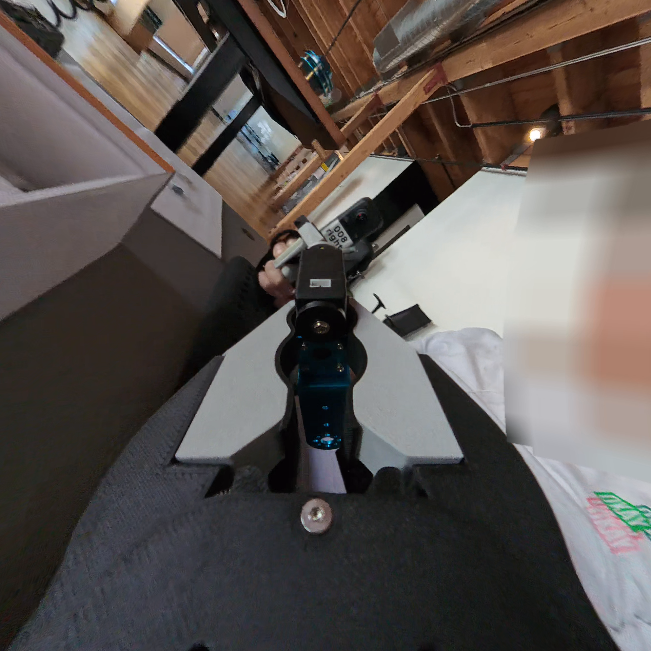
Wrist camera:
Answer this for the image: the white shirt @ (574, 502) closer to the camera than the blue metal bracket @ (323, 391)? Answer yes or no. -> No
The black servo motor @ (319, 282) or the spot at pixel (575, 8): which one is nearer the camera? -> The black servo motor @ (319, 282)
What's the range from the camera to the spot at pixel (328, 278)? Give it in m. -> Approximately 0.112m
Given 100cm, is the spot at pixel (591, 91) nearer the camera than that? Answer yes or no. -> No
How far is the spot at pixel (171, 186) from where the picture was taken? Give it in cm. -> Approximately 42.6cm
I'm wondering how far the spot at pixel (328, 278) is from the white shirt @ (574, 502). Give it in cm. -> Approximately 29.7cm
